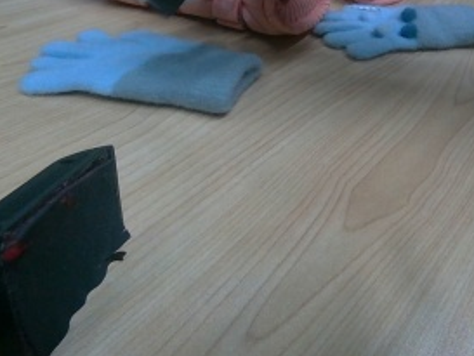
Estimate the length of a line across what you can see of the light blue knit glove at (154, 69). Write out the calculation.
Actual size ≈ 13.7 cm
Edge pixels: (36, 57), (254, 80)
Size in pixels = √((254 - 36)² + (80 - 57)²) = 219 px
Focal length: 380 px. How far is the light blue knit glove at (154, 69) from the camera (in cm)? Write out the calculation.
Depth = focal length · actual size / size in pixels = 380 · 13.7 / 219 = 23.8 cm
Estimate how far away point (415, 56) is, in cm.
27.6
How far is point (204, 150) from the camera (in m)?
0.186
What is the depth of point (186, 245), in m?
0.144
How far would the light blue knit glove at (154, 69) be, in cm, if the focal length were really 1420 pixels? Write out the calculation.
Depth = focal length · actual size / size in pixels = 1420 · 13.7 / 219 = 88.8 cm
